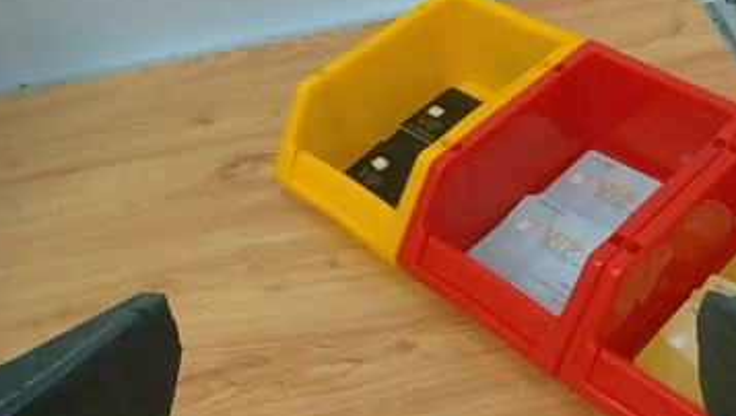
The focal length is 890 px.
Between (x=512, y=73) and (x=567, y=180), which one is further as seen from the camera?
(x=512, y=73)

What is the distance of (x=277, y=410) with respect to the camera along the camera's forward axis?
492mm

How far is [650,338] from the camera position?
459mm

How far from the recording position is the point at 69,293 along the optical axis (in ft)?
1.93

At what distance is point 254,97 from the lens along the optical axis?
697 mm

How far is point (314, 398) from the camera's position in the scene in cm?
49.3

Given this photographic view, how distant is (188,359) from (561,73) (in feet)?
0.92

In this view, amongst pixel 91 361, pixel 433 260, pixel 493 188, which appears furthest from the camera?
pixel 493 188

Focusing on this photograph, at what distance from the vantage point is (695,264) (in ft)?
1.53

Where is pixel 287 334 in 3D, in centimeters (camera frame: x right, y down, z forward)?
(-4.6, 7.5, 52.7)

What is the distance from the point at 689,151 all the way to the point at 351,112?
21.8 cm

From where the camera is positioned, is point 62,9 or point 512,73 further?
point 62,9

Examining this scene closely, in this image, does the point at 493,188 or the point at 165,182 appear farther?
the point at 165,182

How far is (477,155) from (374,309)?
0.11m

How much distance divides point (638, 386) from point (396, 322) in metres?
0.16

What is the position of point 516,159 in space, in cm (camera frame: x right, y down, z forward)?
(9.1, -2.9, 53.0)

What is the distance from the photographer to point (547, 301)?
0.49 m

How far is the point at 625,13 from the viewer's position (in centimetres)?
68.9

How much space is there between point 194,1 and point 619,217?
1.340 ft

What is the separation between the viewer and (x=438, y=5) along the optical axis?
1.970 feet

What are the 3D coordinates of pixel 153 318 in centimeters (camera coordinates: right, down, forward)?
(-3.3, 1.7, 14.1)

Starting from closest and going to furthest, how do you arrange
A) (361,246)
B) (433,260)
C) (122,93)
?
(433,260)
(361,246)
(122,93)

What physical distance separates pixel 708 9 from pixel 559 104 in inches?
9.85
